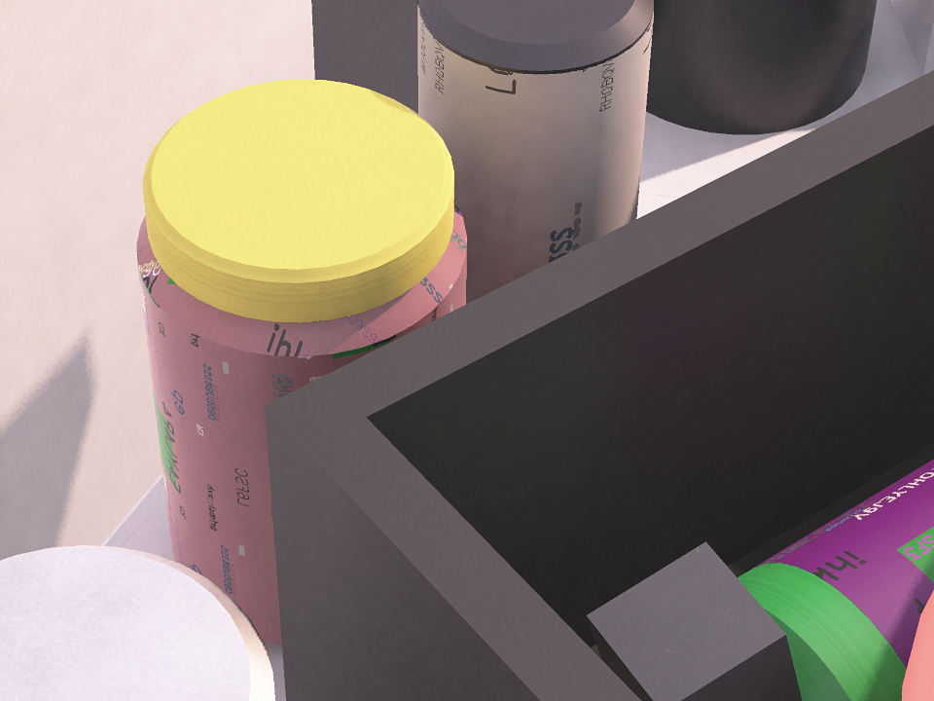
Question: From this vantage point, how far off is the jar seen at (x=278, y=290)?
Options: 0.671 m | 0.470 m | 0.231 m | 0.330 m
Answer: 0.470 m

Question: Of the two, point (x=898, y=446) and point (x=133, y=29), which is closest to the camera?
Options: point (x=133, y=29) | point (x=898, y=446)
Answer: point (x=898, y=446)

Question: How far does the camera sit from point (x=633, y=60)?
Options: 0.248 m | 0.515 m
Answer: 0.515 m

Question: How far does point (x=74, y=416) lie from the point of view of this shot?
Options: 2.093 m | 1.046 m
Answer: 1.046 m

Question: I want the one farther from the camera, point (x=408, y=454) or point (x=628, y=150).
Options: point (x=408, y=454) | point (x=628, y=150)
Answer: point (x=628, y=150)

